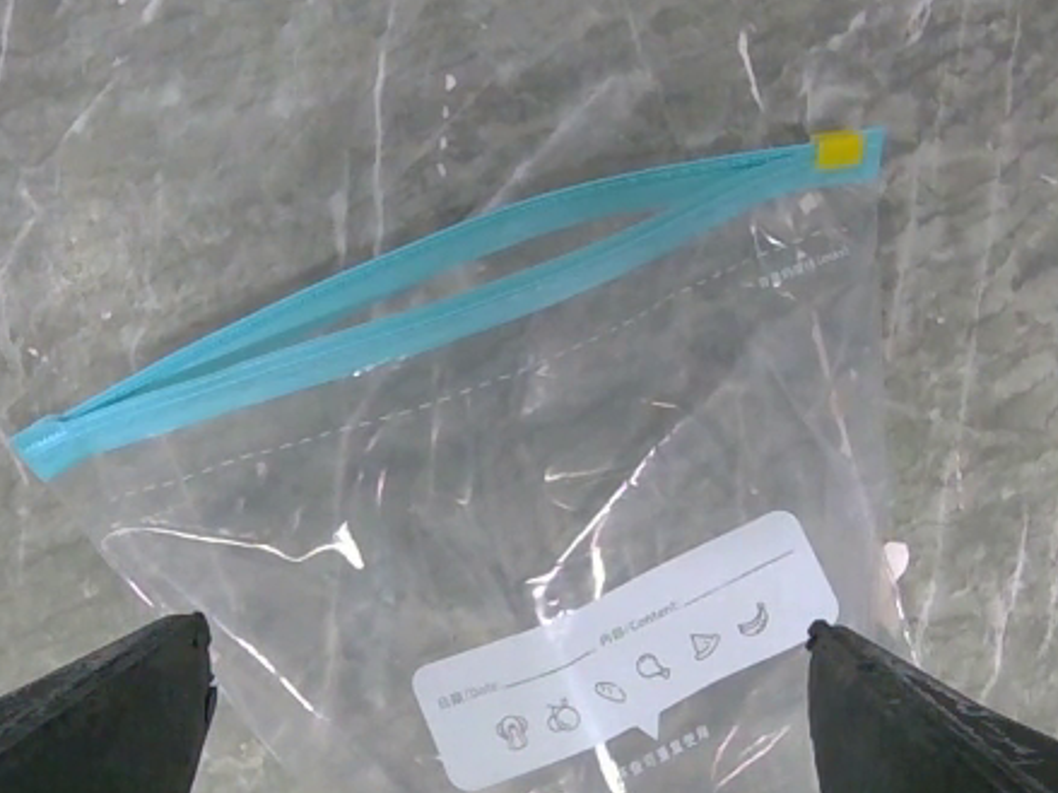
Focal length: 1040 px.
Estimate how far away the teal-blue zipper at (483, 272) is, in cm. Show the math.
Real size ≈ 25.2 cm
Opposite edges: (14, 449), (856, 133)
Size in pixels = sqrt((856 - 14)^2 + (449 - 133)^2) = 899 px
Distance = focal length * real size / size in pixels = 1040 * 25.2 / 899 = 29.2 cm
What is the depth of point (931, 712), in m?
0.105
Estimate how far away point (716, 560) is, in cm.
29.6
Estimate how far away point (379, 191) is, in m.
0.346
